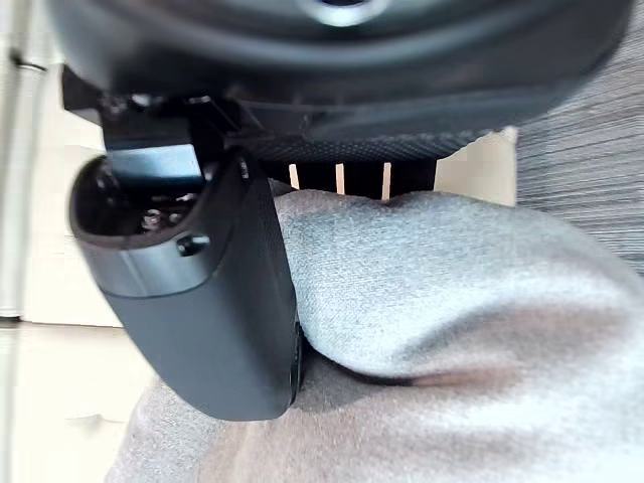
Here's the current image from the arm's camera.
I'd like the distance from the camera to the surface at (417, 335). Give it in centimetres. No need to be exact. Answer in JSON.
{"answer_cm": 8}
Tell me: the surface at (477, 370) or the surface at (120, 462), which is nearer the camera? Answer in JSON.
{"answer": "surface at (477, 370)"}
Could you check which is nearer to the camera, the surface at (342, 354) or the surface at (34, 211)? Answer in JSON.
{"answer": "surface at (342, 354)"}
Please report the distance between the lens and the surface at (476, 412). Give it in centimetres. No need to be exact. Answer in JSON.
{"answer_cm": 7}
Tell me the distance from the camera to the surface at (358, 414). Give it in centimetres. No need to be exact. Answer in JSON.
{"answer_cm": 8}
